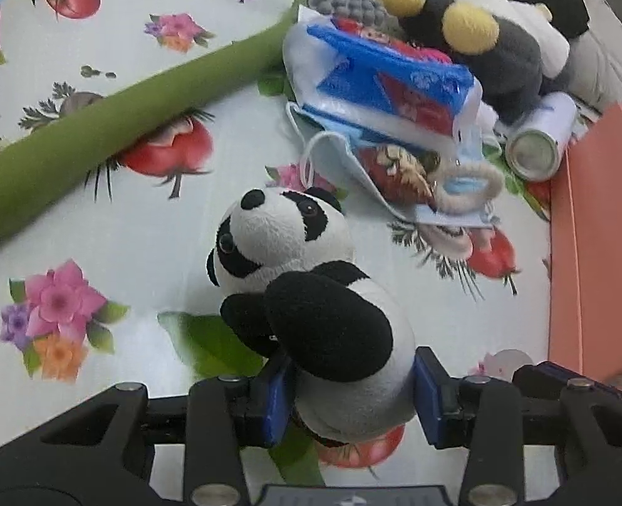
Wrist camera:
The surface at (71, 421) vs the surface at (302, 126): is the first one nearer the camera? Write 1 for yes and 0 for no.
1
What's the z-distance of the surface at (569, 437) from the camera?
About 76mm.
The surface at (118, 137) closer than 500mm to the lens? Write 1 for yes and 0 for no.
1
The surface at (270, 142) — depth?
About 323mm.
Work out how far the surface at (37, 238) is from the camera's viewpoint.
About 209mm.
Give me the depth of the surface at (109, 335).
About 202mm.
